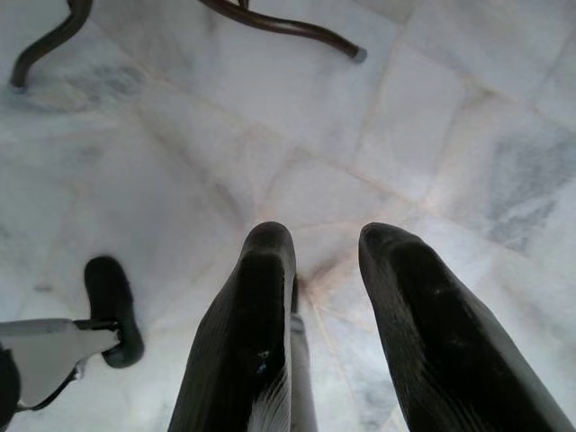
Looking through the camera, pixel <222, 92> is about 68.5 centimeters away.
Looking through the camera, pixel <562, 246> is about 65.9 centimeters away.
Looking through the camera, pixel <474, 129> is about 66.9 centimeters away.
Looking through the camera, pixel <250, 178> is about 67.3 centimeters away.
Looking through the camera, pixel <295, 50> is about 68.5 centimeters away.
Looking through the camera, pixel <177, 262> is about 66.4 centimeters away.
